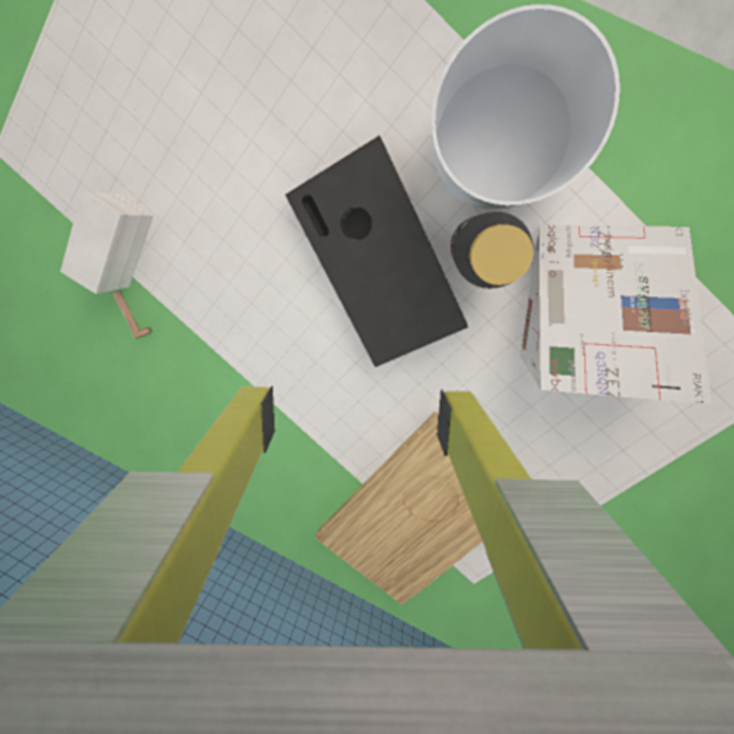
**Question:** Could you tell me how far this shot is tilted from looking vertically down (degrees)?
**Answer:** About 22°.

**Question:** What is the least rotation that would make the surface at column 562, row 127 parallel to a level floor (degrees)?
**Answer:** About 1°.

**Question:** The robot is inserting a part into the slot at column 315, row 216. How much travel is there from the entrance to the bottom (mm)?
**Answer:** About 16 millimeters.

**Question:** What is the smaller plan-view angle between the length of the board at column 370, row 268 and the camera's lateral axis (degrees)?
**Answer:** About 63°.

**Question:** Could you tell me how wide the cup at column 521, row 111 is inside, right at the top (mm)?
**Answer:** About 94 millimeters.

